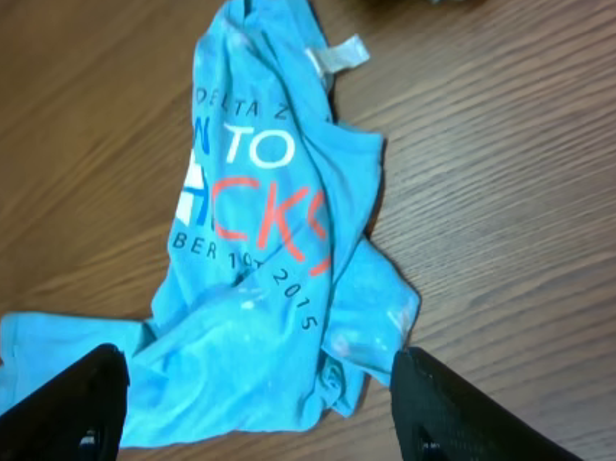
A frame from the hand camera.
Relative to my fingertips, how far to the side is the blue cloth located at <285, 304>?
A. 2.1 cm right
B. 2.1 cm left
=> A. 2.1 cm right
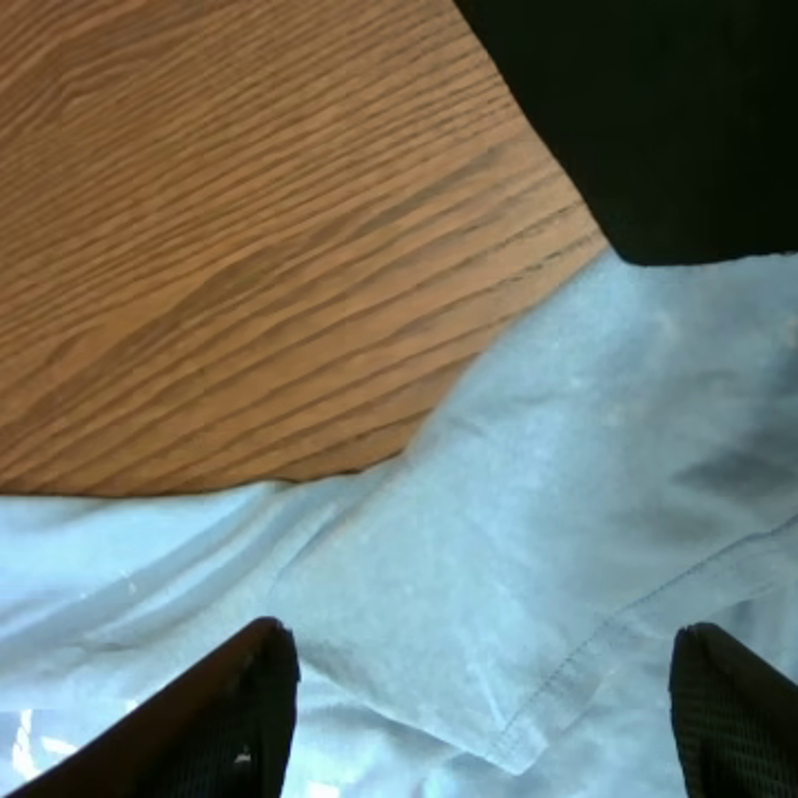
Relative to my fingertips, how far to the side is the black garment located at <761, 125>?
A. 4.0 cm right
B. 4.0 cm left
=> A. 4.0 cm right
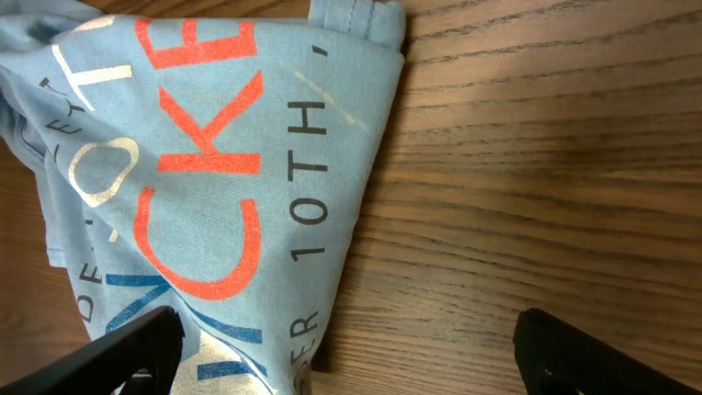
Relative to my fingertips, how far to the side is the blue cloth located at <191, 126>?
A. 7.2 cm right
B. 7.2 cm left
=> B. 7.2 cm left
